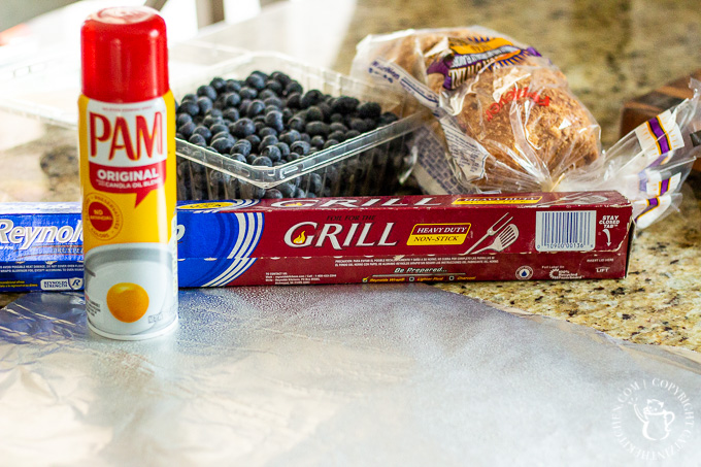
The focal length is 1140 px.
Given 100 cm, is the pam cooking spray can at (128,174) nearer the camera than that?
Yes

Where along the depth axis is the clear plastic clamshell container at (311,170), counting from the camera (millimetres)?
The camera is 845 mm from the clear plastic clamshell container at (311,170).

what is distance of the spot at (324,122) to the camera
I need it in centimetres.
91 cm.

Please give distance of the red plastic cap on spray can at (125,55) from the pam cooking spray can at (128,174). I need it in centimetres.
Close to 7 cm.

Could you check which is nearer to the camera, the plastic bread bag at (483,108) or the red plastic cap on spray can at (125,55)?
The red plastic cap on spray can is closer.

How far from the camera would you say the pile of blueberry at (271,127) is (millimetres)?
885 mm.

